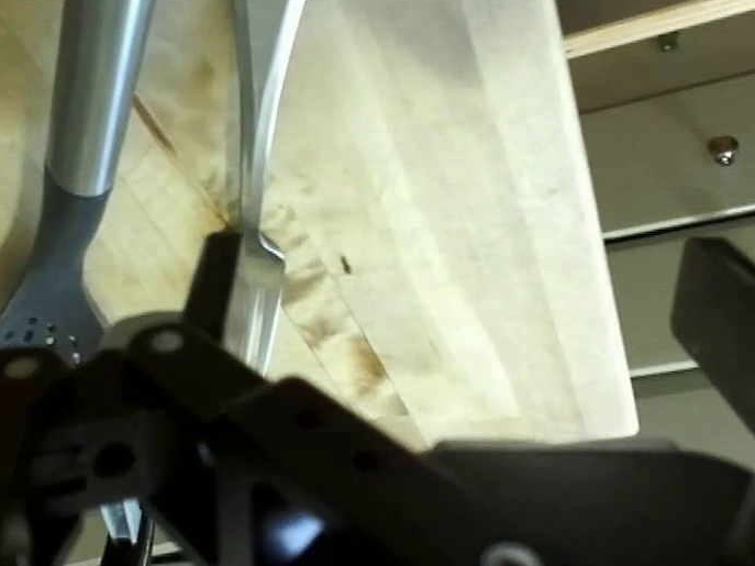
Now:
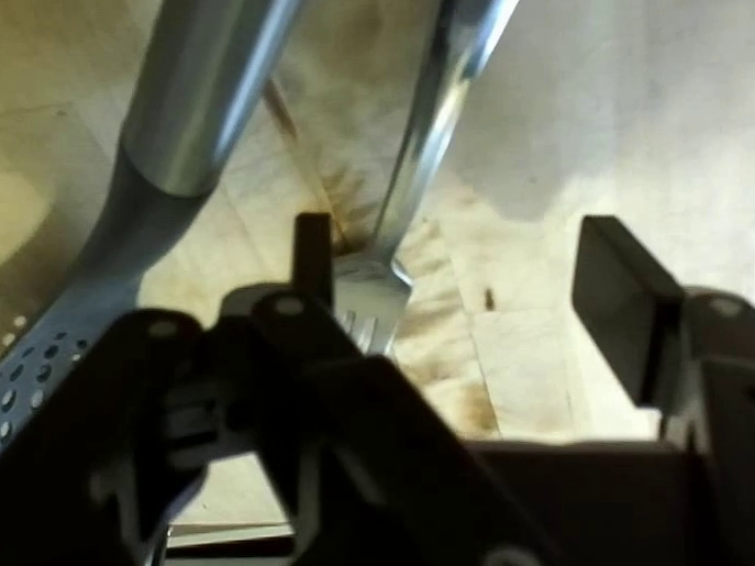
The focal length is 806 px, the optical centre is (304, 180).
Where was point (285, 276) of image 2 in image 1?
[192, 259]
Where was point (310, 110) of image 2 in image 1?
[181, 133]
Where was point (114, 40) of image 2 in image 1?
[39, 96]
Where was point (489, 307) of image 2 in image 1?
[347, 271]
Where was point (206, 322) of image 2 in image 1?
[142, 302]
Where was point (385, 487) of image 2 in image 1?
on the gripper
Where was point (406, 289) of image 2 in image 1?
[281, 262]
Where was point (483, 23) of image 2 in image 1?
[271, 67]
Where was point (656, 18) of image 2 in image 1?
[388, 54]
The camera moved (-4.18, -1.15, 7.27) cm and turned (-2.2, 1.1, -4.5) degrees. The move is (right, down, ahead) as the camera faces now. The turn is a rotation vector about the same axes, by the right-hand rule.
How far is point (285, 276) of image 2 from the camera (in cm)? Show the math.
Match in image 1: (192, 259)
Lens distortion: small
Corrected for the turn = (192, 259) rotated by (2.2, -1.1, 4.5) degrees = (172, 218)
Shift in x = 172 - 285 = -113 px
Pixels from centre = 172 - 304 = -132 px
Depth = (focal length * move right - pixels from centre * move ahead) / shift = (806 * (-4.18) - (-132) * 7.27) / (-113) = (-3369.08 - (-959.64)) / (-113) = -2409.44 / (-113) = 21.3 cm
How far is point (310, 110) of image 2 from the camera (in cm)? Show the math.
Match in image 1: (181, 133)
Lens distortion: small
Corrected for the turn = (181, 133) rotated by (2.2, -1.1, 4.5) degrees = (170, 92)
Shift in x = 170 - 310 = -140 px
Pixels from centre = 170 - 304 = -134 px
Depth = (focal length * move right - pixels from centre * move ahead) / shift = (806 * (-4.18) - (-134) * 7.27) / (-140) = (-3369.08 - (-974.18)) / (-140) = -2394.9 / (-140) = 17.1 cm
